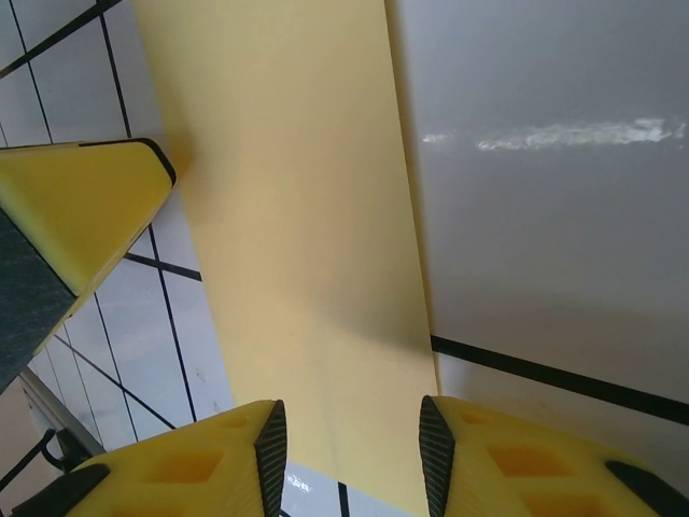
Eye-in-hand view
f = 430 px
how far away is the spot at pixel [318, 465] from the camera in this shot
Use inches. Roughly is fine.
6 inches
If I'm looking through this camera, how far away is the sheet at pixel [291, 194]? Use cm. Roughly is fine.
12 centimeters
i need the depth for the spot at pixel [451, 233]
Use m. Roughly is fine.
0.09 meters
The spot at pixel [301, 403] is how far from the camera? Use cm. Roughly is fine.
14 centimeters
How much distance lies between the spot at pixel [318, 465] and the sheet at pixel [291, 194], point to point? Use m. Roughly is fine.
0.09 meters
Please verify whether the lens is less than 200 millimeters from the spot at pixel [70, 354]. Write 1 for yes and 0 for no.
0
